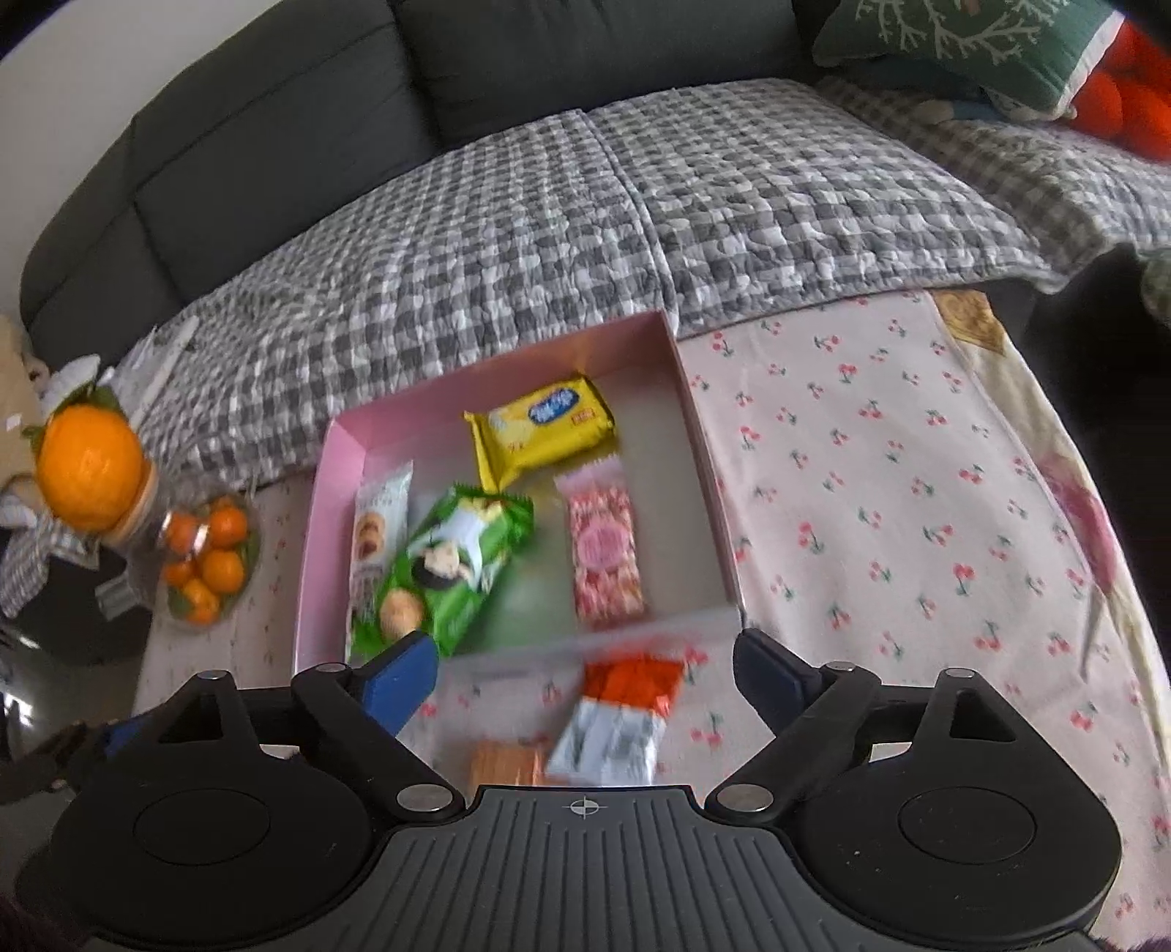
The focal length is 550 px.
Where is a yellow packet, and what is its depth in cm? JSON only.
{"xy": [546, 429], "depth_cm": 32.0}
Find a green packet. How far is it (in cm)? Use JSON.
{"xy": [440, 564], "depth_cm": 26.5}
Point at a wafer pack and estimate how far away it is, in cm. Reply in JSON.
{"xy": [506, 762], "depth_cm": 23.5}
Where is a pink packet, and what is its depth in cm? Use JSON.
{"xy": [604, 553], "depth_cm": 27.0}
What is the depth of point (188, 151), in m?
0.595
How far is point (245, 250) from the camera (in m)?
0.703
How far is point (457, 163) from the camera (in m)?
0.599
